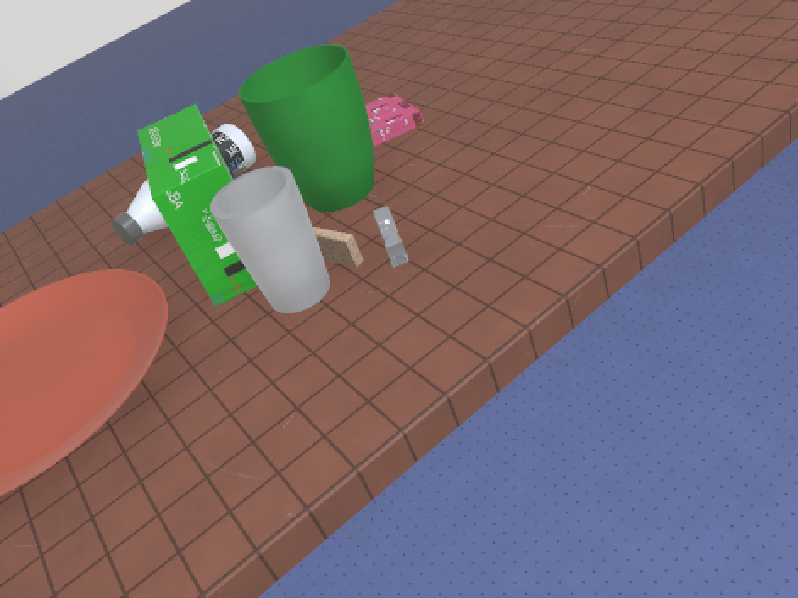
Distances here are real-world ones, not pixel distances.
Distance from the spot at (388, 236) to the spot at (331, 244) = 48 mm
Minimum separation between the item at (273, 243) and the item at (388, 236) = 47 mm
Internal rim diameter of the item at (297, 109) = 93 mm
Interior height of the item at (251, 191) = 86 mm
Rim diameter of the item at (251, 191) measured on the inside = 54 mm
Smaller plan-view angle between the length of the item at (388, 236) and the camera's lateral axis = 78°
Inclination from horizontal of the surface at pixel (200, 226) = 90°
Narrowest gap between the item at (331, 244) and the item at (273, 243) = 9 mm
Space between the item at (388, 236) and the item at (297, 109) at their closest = 49 mm
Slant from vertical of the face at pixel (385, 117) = 83°
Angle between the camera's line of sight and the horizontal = 38°
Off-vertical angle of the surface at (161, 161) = 90°
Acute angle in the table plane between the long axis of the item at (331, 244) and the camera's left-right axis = 36°
